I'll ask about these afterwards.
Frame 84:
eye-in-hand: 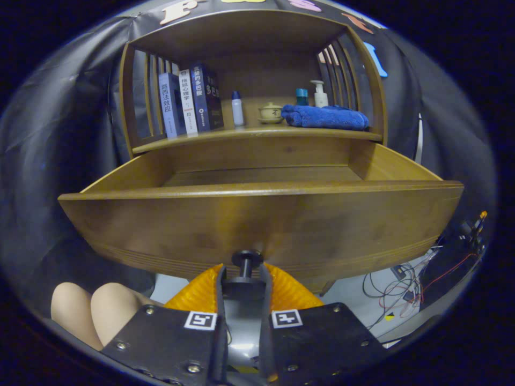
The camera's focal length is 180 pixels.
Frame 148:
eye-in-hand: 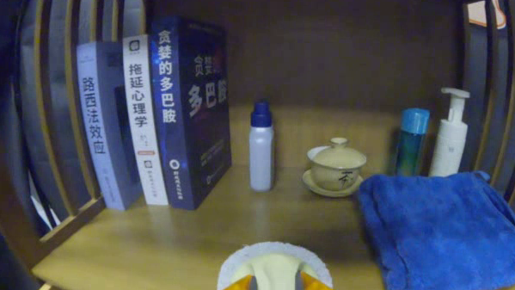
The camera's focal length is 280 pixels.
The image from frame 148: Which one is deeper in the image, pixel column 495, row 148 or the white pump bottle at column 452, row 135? white pump bottle at column 452, row 135
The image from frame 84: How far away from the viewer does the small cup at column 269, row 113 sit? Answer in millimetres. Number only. 479
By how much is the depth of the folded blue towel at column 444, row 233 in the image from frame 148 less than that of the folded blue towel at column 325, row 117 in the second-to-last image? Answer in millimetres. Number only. 106
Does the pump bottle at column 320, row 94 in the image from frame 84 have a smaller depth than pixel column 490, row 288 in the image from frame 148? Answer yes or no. no
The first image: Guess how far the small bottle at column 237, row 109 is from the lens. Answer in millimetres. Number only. 484
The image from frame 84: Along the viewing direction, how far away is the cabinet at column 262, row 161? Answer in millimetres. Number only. 433
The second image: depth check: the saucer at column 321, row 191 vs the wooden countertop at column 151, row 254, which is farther saucer
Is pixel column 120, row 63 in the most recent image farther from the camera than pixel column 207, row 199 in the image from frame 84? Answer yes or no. yes
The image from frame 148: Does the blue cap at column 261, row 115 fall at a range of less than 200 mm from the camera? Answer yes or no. no
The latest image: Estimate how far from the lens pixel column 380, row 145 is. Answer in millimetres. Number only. 441
